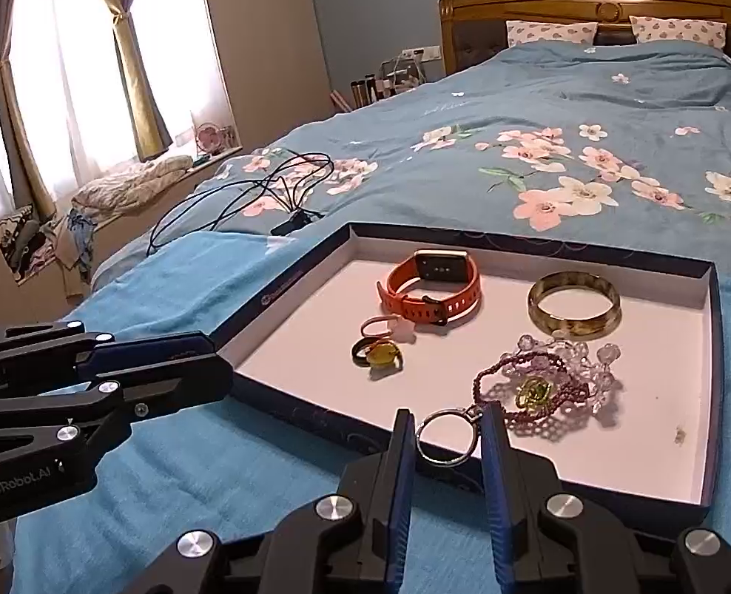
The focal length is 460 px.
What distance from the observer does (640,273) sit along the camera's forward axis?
0.869 feet

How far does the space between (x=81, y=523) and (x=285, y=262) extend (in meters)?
0.29

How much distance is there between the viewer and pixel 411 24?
7.568ft

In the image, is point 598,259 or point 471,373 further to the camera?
point 598,259

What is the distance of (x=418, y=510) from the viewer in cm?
19.1

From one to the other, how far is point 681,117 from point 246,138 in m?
2.25

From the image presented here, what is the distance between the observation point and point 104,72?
2.03 metres

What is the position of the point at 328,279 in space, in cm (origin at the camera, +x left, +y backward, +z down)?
(3.2, -38.6, -1.4)

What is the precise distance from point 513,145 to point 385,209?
0.26 metres

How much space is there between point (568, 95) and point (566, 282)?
3.411ft

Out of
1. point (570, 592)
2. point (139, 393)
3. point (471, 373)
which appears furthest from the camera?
point (471, 373)

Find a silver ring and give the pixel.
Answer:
[447, 439]

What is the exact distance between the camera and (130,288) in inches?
19.24

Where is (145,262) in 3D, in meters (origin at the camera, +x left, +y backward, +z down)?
(0.285, -0.536, -0.044)

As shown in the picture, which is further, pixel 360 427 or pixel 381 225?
pixel 381 225

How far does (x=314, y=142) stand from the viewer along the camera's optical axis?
1251 mm

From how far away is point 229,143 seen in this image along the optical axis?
2506mm

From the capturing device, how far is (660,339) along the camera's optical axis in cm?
23.2
